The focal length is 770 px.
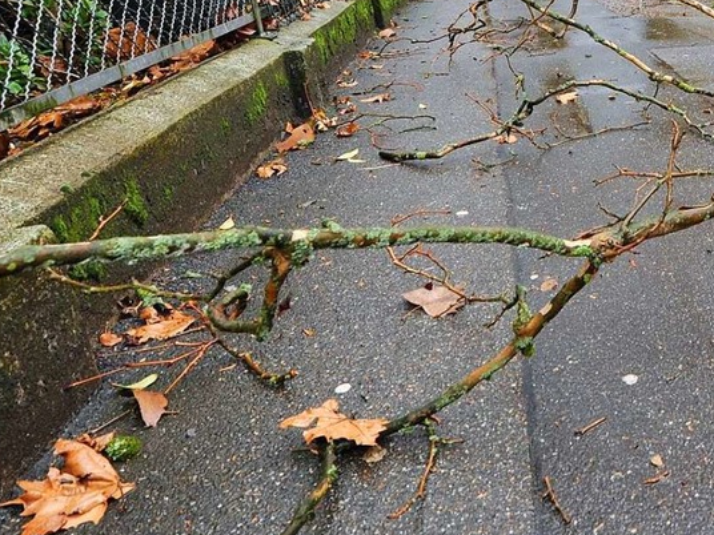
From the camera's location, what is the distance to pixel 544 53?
589 cm

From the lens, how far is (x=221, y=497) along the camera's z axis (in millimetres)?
1600

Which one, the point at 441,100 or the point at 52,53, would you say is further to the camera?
the point at 441,100

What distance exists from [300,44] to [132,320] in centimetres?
261

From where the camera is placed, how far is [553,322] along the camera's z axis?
84.7 inches

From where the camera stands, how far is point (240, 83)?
3.50 m

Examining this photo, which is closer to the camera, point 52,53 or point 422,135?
point 52,53

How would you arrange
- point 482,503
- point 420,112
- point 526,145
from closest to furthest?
point 482,503 → point 526,145 → point 420,112

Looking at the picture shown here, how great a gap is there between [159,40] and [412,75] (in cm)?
245

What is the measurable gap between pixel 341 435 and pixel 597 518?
0.54 meters

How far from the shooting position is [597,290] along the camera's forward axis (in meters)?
2.30

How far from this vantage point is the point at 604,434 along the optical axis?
169cm

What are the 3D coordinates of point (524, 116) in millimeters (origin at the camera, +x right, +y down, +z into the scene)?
(752, -681, 3458)

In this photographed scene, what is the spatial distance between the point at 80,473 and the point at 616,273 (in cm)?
164

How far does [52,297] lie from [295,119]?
8.72 ft

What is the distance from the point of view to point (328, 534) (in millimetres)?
1479

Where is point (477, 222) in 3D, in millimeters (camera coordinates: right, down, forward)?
(446, -165, 2845)

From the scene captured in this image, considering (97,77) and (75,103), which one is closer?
(97,77)

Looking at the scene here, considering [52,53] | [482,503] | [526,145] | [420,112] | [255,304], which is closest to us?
[482,503]

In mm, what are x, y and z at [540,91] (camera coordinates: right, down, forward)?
(1136, -1095, 4763)

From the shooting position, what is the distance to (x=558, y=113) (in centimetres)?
420

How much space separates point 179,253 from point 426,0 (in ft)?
31.0

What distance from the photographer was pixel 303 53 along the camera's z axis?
4.25m
